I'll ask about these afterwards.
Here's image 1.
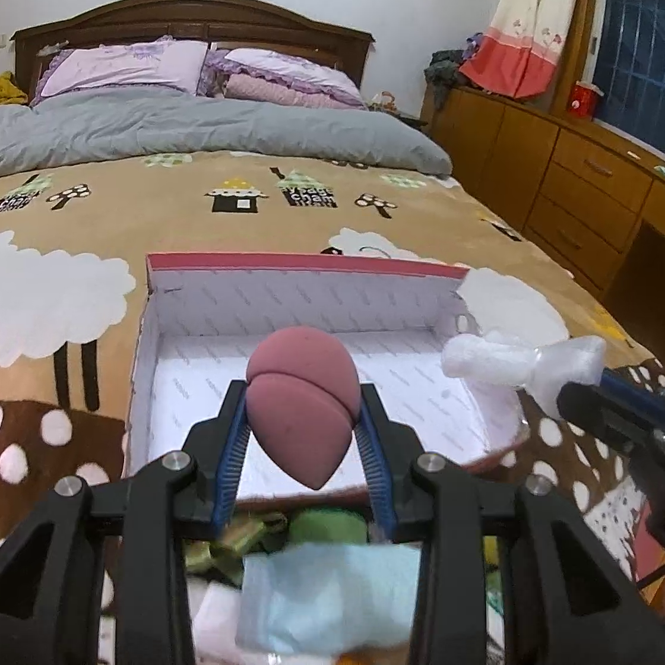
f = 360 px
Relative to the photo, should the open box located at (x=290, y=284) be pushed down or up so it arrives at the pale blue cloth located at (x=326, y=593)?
Down.

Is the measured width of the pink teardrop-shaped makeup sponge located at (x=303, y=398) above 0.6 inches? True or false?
True.

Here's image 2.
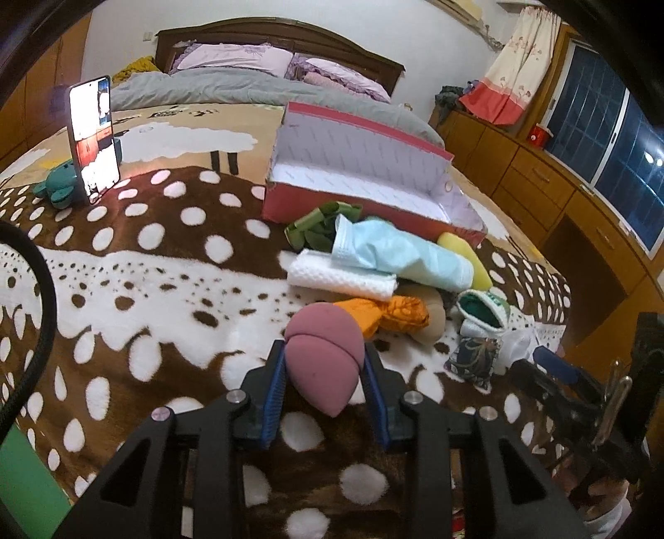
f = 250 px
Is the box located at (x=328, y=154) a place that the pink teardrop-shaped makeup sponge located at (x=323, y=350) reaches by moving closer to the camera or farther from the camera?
Farther.

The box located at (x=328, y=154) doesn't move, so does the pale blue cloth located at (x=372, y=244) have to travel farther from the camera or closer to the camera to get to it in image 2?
Farther.

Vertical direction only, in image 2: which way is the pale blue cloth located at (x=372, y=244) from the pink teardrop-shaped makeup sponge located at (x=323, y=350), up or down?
Up.

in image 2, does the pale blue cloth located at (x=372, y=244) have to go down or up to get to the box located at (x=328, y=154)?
Up.

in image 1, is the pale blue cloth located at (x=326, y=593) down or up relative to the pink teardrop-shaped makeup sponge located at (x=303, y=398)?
Down.

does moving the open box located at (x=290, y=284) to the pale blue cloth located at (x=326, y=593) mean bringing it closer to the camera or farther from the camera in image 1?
Closer.

